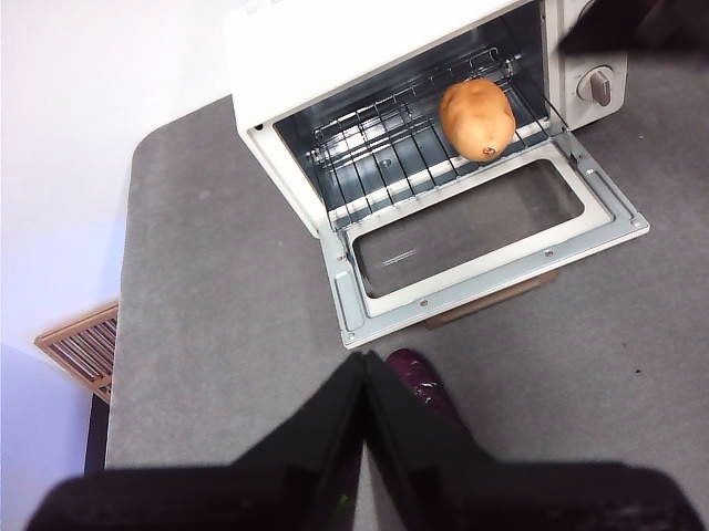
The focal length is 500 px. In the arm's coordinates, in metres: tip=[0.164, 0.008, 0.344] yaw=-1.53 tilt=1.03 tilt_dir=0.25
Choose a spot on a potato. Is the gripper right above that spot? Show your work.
Potato: at (476, 117)
Where the gripper would land: below the picture
Gap right in the picture ≈ 0.040 m
Gap up in the picture ≈ 0.350 m
Picture right, in the arm's axes = (cos(yaw), sin(yaw)) = (cos(-1.53), sin(-1.53)) = (0.041, -0.999)
Picture up, in the arm's axes = (-sin(yaw), cos(yaw)) = (0.999, 0.041)
Move = gap right * picture right + gap up * picture up = 0.040 * (0.041, -0.999) + 0.350 * (0.999, 0.041) = (0.351, -0.026) m
Goal = tip + move = (0.164, 0.008) + (0.351, -0.026) = (0.515, -0.018) m
Distance to move = sqrt(0.351^2 + (-0.026)^2) = 0.352 m
Lined up (within 0.02 m)? 0.352 >= 0.02, so no
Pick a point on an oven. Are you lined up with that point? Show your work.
Oven: at (334, 33)
Where the gripper would land: below the picture
Gap right in the picture ≈ -0.070 m
Gap up in the picture ≈ 0.401 m
Picture right, in the arm's axes = (cos(yaw), sin(yaw)) = (cos(-1.53), sin(-1.53)) = (0.041, -0.999)
Picture up, in the arm's axes = (-sin(yaw), cos(yaw)) = (0.999, 0.041)
Move = gap right * picture right + gap up * picture up = -0.070 * (0.041, -0.999) + 0.401 * (0.999, 0.041) = (0.398, 0.086) m
Goal = tip + move = (0.164, 0.008) + (0.398, 0.086) = (0.562, 0.094) m
Distance to move = sqrt(0.398^2 + 0.086^2) = 0.407 m
Lined up (within 0.02 m)? 0.407 >= 0.02, so no
